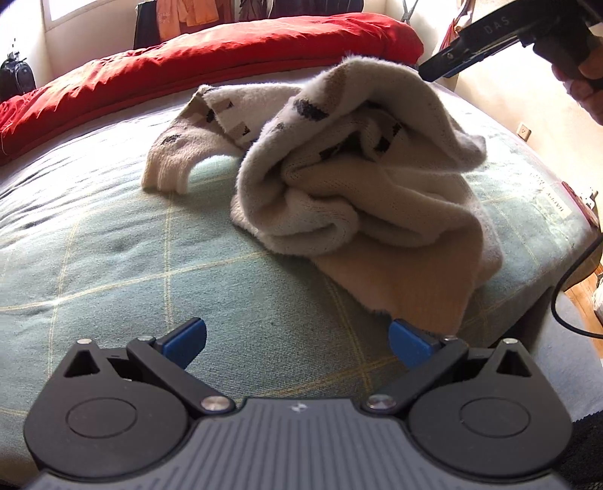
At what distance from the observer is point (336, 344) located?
23.2 centimetres

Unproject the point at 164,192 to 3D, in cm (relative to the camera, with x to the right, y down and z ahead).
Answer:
(-18.8, -8.8, 35.6)

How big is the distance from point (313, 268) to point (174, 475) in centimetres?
24.7

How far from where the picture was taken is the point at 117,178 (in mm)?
388

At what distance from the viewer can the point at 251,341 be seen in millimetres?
230

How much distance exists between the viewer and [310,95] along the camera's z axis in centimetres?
20.3

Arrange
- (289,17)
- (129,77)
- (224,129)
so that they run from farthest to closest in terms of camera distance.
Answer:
(289,17) > (129,77) > (224,129)

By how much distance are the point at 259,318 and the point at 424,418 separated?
0.668 ft

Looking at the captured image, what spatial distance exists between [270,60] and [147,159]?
1.876 feet

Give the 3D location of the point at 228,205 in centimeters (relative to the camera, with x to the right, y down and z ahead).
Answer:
(-8.6, -6.0, 33.6)

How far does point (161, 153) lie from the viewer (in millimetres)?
351

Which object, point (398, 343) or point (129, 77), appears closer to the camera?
point (398, 343)

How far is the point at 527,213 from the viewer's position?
36.3 centimetres

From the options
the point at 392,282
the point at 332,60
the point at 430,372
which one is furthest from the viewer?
the point at 332,60

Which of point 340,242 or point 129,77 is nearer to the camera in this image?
point 340,242

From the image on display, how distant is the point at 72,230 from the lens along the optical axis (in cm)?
30.9

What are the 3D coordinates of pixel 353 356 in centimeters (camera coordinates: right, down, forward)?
(4.7, 8.8, 22.7)

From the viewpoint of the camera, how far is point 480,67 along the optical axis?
1279mm

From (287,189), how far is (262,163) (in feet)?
0.119

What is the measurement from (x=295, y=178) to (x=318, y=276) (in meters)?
0.096

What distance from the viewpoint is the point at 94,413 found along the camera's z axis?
0.150ft

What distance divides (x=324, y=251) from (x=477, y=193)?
298mm

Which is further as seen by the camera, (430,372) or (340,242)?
(340,242)
